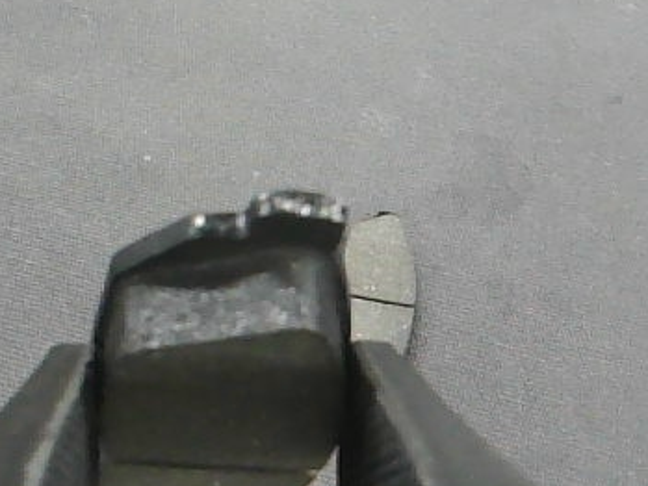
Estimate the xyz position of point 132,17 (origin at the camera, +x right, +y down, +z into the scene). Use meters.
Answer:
(-0.110, -0.131, 0.516)

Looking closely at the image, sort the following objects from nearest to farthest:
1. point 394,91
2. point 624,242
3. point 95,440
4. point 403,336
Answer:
point 95,440 < point 403,336 < point 624,242 < point 394,91

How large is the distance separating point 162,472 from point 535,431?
29.4cm

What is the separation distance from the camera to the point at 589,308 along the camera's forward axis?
434 mm

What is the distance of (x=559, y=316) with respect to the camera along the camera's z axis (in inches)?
16.90

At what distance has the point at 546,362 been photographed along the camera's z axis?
415 millimetres

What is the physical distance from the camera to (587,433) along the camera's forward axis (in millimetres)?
398

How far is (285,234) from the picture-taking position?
11.2 centimetres

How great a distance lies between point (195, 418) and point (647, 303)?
359 millimetres

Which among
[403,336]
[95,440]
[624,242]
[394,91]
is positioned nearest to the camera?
[95,440]

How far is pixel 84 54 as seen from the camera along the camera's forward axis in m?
0.495

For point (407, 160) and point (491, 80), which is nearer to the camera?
point (407, 160)

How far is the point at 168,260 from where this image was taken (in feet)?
0.363

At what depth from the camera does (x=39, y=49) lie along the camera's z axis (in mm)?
493

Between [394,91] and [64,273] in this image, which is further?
[394,91]

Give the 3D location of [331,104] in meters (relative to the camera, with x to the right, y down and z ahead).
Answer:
(0.004, -0.074, 0.492)

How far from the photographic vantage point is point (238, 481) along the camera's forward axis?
13.1cm

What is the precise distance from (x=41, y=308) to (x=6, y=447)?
0.321 metres

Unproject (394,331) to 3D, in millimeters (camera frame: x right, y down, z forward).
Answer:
(29, 37, 399)

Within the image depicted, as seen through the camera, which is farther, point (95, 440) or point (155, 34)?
point (155, 34)

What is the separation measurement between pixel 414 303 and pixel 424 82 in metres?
0.152

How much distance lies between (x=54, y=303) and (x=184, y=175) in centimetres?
9.4

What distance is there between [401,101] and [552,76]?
0.288 ft
